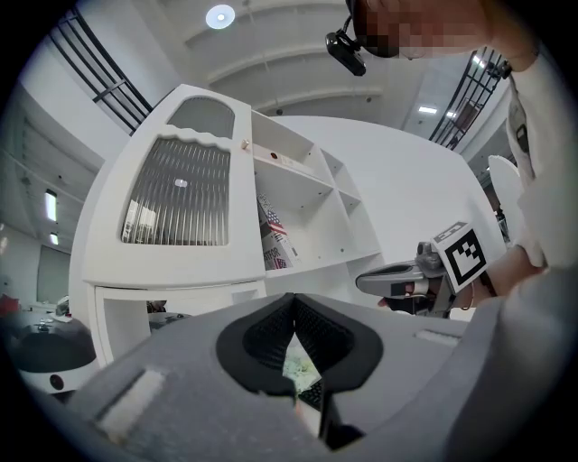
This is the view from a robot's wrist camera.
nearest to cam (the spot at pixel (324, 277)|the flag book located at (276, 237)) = the flag book located at (276, 237)
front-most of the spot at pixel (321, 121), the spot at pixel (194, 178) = the spot at pixel (194, 178)
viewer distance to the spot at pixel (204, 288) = 179 millimetres
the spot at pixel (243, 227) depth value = 245 millimetres
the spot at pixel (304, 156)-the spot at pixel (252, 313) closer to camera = the spot at pixel (252, 313)
